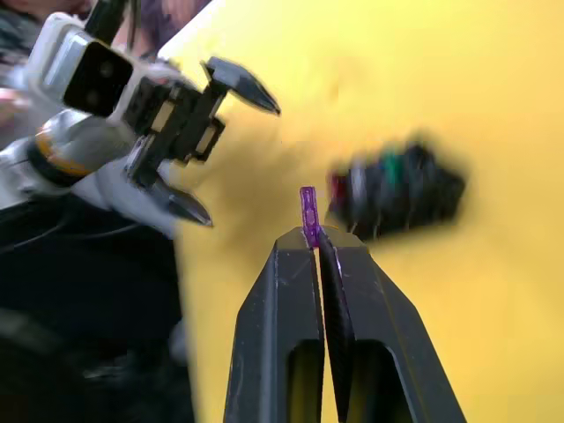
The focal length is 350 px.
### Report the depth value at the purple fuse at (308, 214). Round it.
The depth is 11 cm.

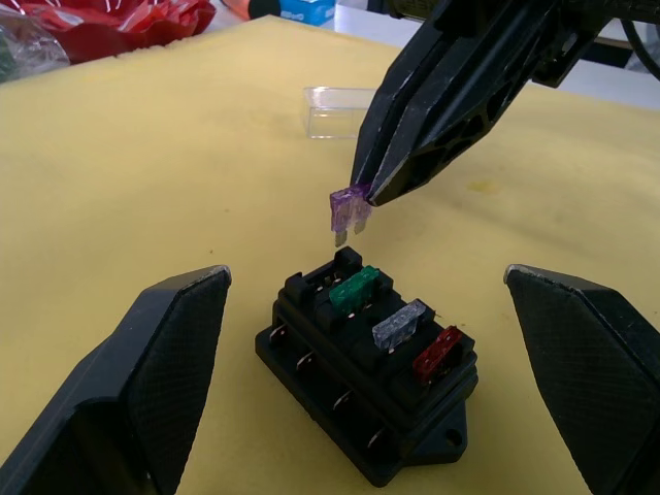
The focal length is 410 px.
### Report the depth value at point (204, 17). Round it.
The depth is 47 cm.

